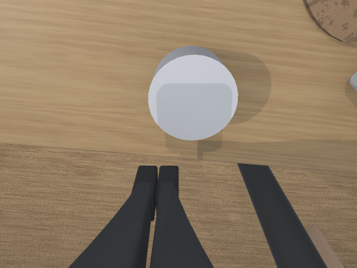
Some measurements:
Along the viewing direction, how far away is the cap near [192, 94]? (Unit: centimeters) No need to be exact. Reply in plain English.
It's about 12 cm away.
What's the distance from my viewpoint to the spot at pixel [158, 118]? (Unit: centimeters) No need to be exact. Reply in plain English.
It's 12 cm away.
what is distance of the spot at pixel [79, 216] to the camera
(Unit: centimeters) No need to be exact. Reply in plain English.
143 cm or so.
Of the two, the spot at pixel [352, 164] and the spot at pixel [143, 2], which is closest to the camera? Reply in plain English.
The spot at pixel [143, 2] is closest.
